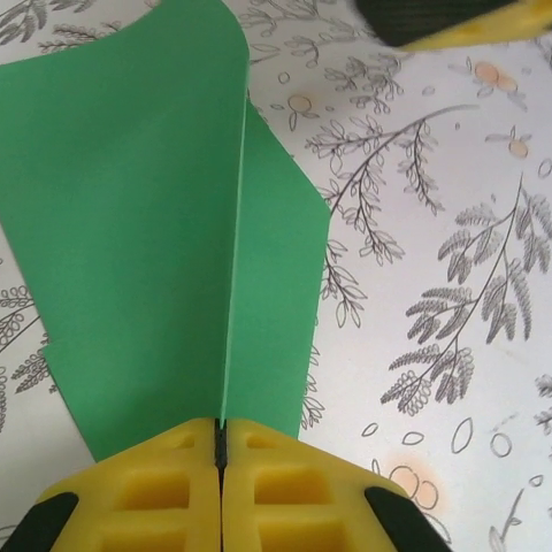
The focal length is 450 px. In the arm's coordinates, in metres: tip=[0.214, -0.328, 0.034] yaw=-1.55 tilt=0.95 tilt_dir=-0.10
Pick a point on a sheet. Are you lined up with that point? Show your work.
Sheet: at (436, 155)
Going straight down, the gripper lands at: (208, 451)
Offset right in the image ≈ 0.087 m
Offset up in the image ≈ 0.103 m
Image right, in the arm's axes = (cos(yaw), sin(yaw)) = (cos(-1.55), sin(-1.55)) = (0.021, -1.000)
Image up, in the arm's axes = (-sin(yaw), cos(yaw)) = (1.000, 0.021)
Move = offset right × image right + offset up × image up = 0.087 × (0.021, -1.000) + 0.103 × (1.000, 0.021) = (0.105, -0.085) m
Target = tip + move = (0.214, -0.328) + (0.105, -0.085) = (0.319, -0.413) m
Distance to move = √(0.105² + (-0.085)²) = 0.135 m
Lined up (within 0.02 m)? 0.135 ≥ 0.02, so no
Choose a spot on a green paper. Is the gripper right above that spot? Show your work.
Green paper: at (170, 286)
Going straight down, the gripper lands at: (208, 451)
Offset right in the image ≈ -0.011 m
Offset up in the image ≈ 0.043 m
Image right, in the arm's axes = (cos(yaw), sin(yaw)) = (cos(-1.55), sin(-1.55)) = (0.021, -1.000)
Image up, in the arm's axes = (-sin(yaw), cos(yaw)) = (1.000, 0.021)
Move = offset right × image right + offset up × image up = -0.011 × (0.021, -1.000) + 0.043 × (1.000, 0.021) = (0.043, 0.012) m
Target = tip + move = (0.214, -0.328) + (0.043, 0.012) = (0.257, -0.316) m
Distance to move = √(0.043² + 0.012²) = 0.045 m
Lined up (within 0.02 m)? 0.045 ≥ 0.02, so no
